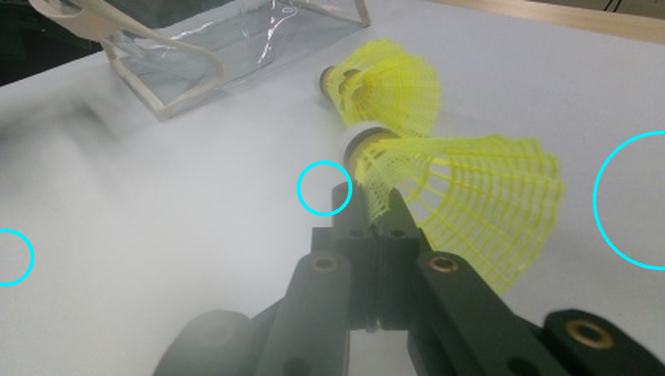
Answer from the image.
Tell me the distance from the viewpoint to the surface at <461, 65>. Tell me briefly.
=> Looks like 29.4 cm.
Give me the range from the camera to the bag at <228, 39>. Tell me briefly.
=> It's 41.7 cm away.
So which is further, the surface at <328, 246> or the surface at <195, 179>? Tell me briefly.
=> My answer is the surface at <195, 179>.
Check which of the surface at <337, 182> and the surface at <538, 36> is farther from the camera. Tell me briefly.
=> The surface at <538, 36> sits farther back.
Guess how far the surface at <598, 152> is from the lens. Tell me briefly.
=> 20.0 cm or so.
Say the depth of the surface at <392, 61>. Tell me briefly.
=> Looks like 21.4 cm.
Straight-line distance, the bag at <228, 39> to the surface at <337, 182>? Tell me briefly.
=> Looks like 30.0 cm.
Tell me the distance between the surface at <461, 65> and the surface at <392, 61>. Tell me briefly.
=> Estimated: 11.2 cm.
